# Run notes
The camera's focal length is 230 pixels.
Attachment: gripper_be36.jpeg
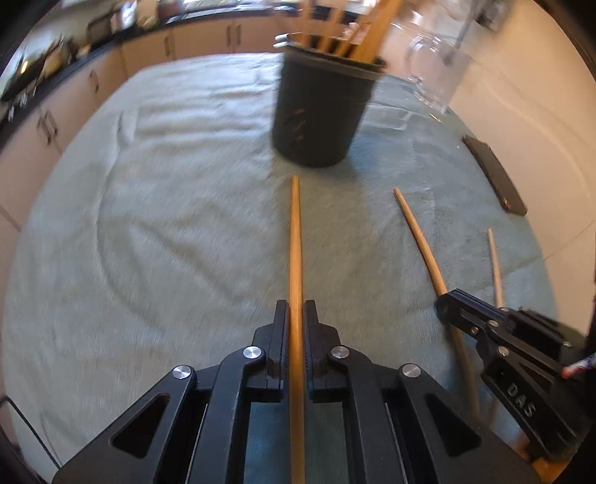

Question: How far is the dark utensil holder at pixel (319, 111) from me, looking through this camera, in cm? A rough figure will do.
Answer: I'd estimate 14 cm.

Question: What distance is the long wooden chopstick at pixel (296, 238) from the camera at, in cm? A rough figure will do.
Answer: That's 15 cm.

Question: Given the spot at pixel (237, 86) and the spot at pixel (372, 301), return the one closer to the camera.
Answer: The closer one is the spot at pixel (372, 301).

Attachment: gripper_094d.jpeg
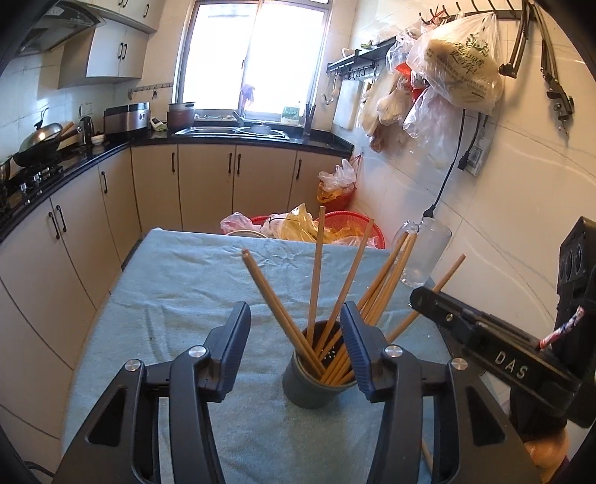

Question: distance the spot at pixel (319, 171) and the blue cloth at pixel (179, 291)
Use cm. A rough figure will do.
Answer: The distance is about 120 cm.

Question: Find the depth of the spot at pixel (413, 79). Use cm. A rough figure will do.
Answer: Looks like 51 cm.

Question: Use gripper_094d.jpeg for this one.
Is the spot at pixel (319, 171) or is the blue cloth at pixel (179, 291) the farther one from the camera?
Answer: The spot at pixel (319, 171) is the more distant one.

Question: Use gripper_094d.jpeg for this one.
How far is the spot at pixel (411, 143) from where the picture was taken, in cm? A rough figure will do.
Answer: The spot at pixel (411, 143) sits about 74 cm away.

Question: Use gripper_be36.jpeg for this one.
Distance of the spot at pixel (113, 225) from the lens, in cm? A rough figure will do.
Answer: Its depth is about 14 cm.

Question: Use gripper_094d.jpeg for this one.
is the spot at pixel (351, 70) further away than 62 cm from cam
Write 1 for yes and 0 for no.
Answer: 1

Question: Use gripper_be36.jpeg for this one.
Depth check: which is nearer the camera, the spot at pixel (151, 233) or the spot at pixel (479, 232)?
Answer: The spot at pixel (151, 233) is closer to the camera.

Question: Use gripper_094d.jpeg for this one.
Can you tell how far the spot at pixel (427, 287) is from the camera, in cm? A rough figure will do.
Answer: Looks like 48 cm.

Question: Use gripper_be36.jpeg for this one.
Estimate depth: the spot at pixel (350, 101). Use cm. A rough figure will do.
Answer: Maybe 13 cm.

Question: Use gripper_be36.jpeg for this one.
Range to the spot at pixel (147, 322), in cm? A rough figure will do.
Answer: Approximately 11 cm.

